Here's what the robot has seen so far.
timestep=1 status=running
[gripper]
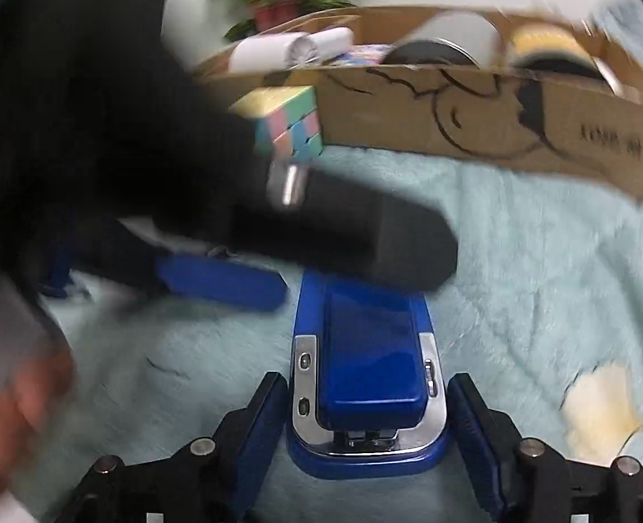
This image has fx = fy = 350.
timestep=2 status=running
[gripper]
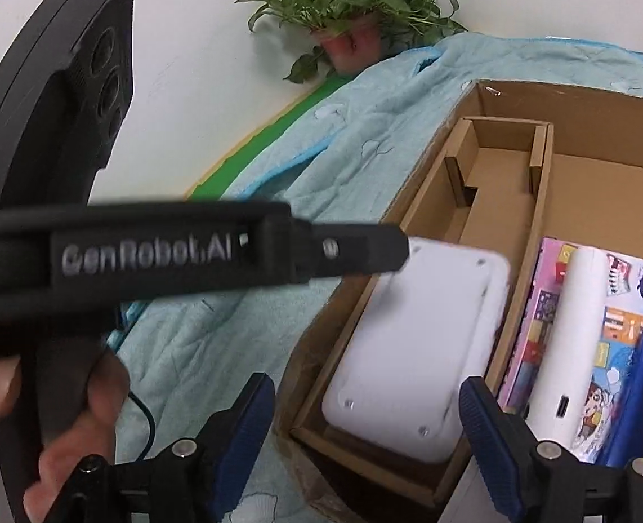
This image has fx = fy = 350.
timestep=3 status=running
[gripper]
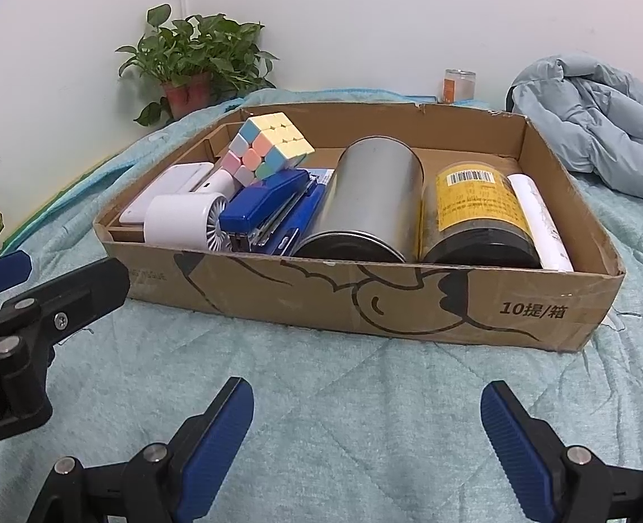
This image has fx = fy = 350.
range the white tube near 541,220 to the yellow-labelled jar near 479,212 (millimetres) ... 96
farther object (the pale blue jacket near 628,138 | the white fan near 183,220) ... pale blue jacket
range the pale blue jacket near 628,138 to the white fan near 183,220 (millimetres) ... 649
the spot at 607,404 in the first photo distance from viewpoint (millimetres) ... 97
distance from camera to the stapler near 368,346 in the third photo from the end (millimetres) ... 105
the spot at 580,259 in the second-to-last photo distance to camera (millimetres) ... 125
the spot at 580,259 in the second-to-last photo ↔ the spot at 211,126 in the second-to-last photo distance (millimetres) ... 811
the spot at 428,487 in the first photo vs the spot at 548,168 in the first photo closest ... spot at 428,487 in the first photo
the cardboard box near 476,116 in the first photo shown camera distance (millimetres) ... 187
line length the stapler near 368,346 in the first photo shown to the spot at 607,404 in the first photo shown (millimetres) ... 106
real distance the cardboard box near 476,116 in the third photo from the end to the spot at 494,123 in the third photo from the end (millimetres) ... 12
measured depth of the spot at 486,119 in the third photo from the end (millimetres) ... 184
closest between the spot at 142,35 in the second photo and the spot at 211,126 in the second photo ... spot at 142,35 in the second photo
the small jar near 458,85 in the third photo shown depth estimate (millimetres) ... 844
